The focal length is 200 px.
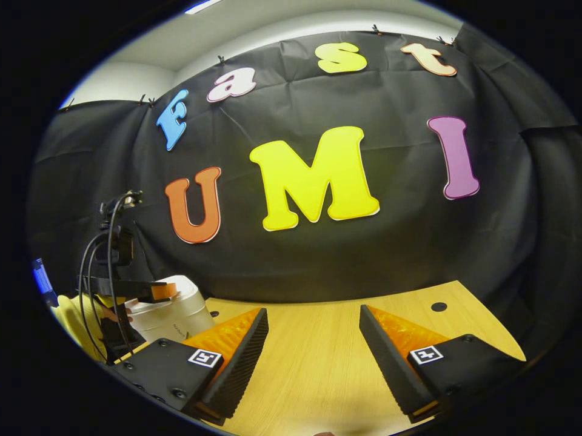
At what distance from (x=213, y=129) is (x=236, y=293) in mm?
754

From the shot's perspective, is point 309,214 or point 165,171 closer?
point 309,214

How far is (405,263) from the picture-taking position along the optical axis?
0.524 m

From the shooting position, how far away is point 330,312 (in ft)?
1.880

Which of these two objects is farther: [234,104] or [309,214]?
[234,104]

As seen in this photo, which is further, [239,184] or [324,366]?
[239,184]

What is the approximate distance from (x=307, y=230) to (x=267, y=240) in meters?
0.142

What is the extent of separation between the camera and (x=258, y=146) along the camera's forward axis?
1.945ft

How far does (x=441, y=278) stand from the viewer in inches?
19.84

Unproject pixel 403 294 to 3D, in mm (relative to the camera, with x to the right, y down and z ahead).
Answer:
(384, 304, 545)

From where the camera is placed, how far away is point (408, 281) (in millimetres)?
539

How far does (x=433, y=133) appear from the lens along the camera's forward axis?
0.423 meters

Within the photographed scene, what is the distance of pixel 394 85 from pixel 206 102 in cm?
76.4

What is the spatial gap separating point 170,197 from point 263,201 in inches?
19.32

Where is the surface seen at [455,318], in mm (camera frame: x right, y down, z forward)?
(442, 315, 320)

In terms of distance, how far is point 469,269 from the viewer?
0.456 m

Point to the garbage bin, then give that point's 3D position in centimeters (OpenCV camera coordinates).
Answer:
[176, 312], at (-24.0, 21.0, 30.2)

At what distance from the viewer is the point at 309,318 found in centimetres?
55.9
